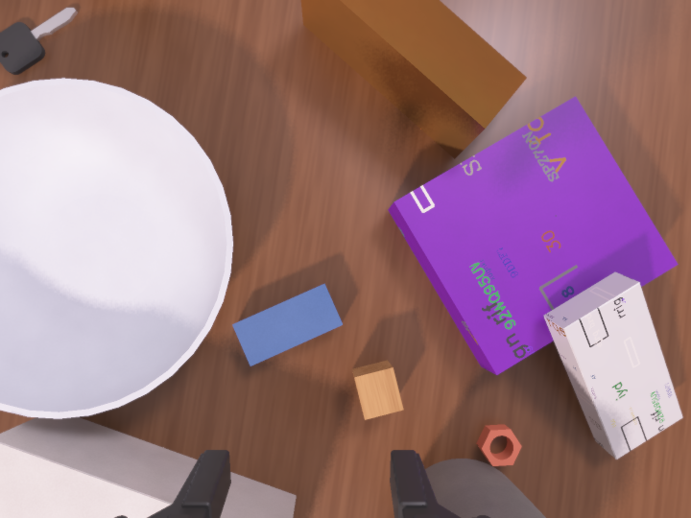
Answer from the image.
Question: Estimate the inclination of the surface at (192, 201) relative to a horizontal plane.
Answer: 41°

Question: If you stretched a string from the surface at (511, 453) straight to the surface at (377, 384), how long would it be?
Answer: 8.7 centimeters

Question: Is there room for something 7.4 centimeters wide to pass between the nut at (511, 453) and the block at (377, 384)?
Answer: no

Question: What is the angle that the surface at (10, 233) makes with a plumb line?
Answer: 59°

